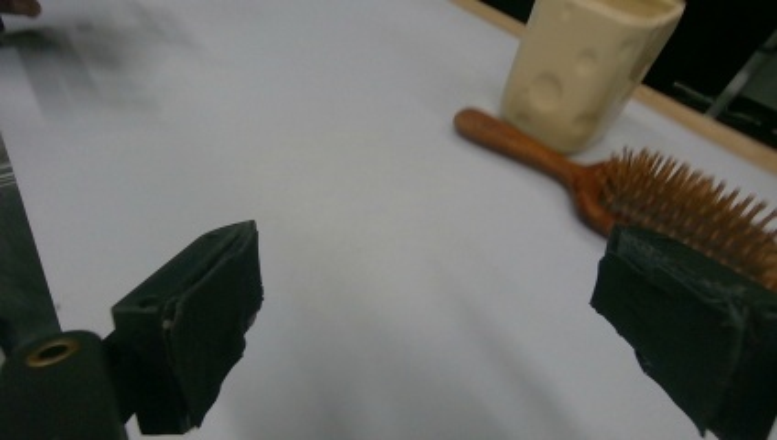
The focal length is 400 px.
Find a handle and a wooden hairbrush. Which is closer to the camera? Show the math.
Handle: pixel (490, 132), depth ≈ 31.1 cm
Wooden hairbrush: pixel (640, 189), depth ≈ 26.2 cm
Depths: 26.2 < 31.1
Closer to the camera: wooden hairbrush
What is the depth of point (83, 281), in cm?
20.5
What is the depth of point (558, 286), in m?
0.239
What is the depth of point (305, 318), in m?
0.206
